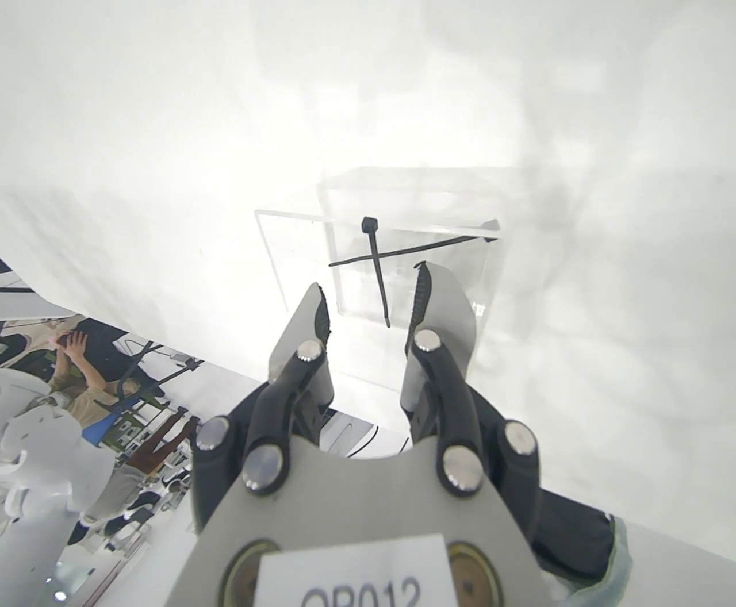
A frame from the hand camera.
What's the range from the camera to pixel x=550, y=181?

3.8 inches

What's the range from the camera to pixel x=140, y=190?

7.5 inches

What's the range from the camera to pixel x=299, y=79?

4.2 inches

What's the range from the camera to pixel x=282, y=142?

5.0 inches

What's the range from the camera to pixel x=406, y=74?

3.7 inches

What's the range from the camera to pixel x=667, y=116?

3.0 inches

In this picture, how far from the camera is pixel x=112, y=381?

72.7 inches

